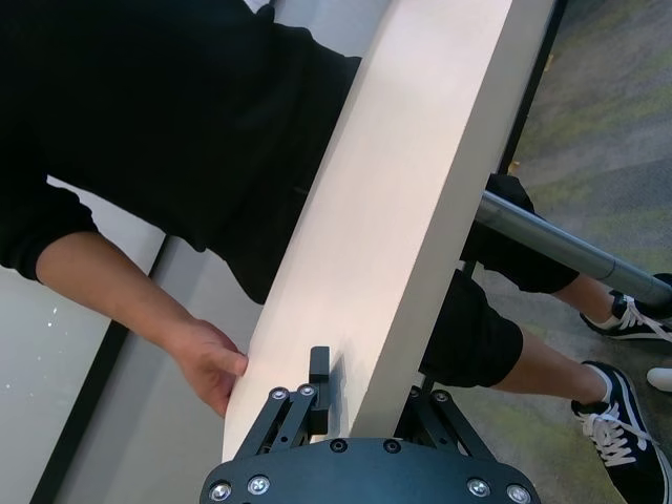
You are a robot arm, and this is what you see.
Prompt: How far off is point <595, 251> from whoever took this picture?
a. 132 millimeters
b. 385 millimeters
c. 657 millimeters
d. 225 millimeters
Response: b

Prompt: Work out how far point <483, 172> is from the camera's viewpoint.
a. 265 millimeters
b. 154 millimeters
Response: b

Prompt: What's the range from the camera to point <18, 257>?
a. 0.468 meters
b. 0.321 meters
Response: a

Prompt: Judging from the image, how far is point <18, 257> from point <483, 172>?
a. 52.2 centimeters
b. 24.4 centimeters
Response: a

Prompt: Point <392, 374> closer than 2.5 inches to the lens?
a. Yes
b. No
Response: b

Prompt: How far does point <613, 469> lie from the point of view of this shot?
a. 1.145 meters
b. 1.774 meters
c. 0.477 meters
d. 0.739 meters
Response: d

